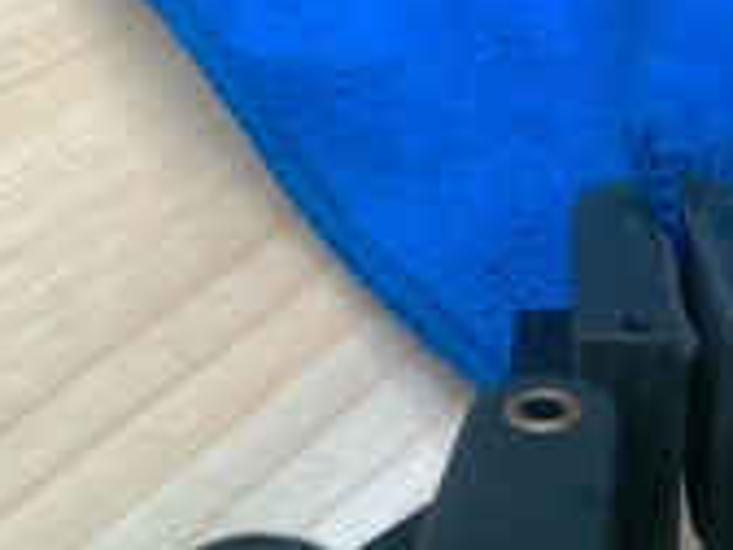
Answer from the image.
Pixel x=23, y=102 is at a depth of 172 mm.
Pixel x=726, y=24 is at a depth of 132 mm.
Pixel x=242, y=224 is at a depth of 151 mm.
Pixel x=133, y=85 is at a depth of 169 mm.
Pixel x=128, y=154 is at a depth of 162 mm.
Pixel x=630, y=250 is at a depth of 93 mm.
